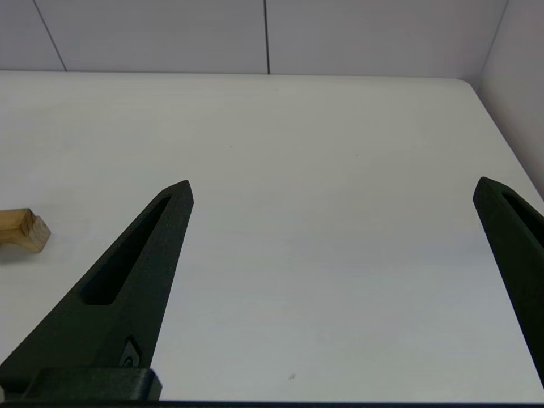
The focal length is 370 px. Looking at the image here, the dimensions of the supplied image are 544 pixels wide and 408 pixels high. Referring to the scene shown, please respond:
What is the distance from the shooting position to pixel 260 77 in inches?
26.84

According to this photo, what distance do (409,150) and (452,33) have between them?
0.804 feet

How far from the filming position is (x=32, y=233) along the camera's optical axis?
1.336ft

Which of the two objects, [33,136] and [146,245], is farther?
[33,136]

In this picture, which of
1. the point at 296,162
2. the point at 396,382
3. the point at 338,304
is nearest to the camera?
the point at 396,382

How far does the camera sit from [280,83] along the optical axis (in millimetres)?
664

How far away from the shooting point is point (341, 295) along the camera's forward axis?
342mm

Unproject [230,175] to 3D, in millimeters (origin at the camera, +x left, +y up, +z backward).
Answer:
(53, 36, -478)

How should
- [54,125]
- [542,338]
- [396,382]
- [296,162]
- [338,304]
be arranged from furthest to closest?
[54,125], [296,162], [338,304], [396,382], [542,338]

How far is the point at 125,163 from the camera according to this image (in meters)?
0.51

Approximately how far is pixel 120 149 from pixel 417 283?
43.1 centimetres

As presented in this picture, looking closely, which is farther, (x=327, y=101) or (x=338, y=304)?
(x=327, y=101)

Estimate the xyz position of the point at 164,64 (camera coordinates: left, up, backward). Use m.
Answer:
(0.195, 0.254, -0.684)

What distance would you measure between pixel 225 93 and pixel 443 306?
0.48 metres

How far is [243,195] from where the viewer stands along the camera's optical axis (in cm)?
45.0

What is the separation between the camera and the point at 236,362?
302mm

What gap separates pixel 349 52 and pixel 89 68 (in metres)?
0.48

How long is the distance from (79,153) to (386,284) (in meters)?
0.45

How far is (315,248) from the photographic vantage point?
38.7 cm

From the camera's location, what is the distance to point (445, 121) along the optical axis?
555mm

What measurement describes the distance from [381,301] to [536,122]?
0.33 metres

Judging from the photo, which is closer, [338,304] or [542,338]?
[542,338]

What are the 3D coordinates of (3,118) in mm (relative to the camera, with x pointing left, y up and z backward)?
(422, 136, -608)
